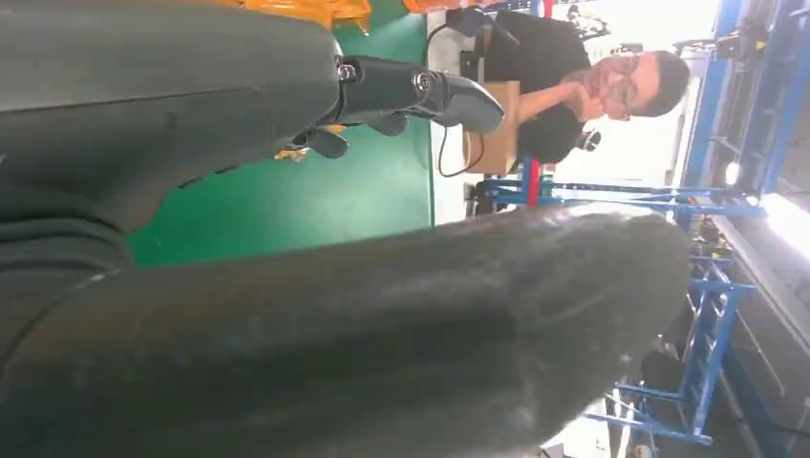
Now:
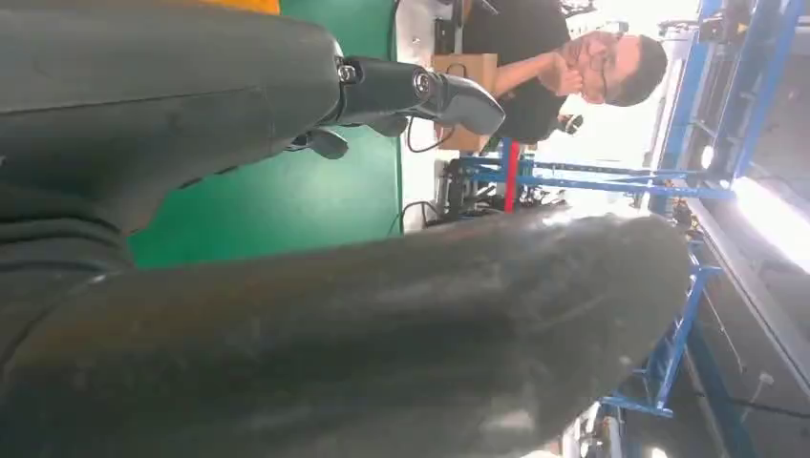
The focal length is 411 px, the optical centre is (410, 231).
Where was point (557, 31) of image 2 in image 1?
[575, 53]
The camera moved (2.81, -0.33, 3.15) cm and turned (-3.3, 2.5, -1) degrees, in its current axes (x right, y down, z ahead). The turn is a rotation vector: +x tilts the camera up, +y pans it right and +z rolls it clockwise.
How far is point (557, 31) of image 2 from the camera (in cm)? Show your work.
Match in image 1: (575, 53)
Lens distortion: small
Corrected for the turn = (575, 53) rotated by (3.3, -2.5, 1) degrees = (562, 30)
Disparity in x = 562 - 557 = 5 px, too small to triangulate
Depth by eye ~ 107.4 cm
